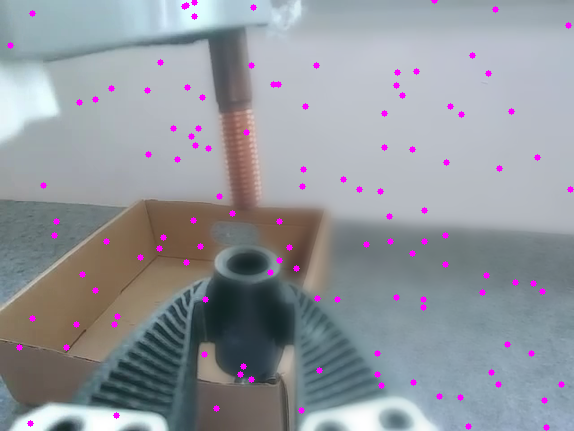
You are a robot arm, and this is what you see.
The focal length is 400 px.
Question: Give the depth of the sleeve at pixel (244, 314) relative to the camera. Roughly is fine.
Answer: 4 inches

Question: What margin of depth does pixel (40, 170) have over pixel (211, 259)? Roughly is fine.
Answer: 5 inches

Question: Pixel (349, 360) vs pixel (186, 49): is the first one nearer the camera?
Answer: Yes

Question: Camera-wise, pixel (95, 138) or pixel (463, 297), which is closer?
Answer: Pixel (463, 297)

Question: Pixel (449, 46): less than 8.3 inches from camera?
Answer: No

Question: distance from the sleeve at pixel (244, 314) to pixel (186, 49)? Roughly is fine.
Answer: 15 inches

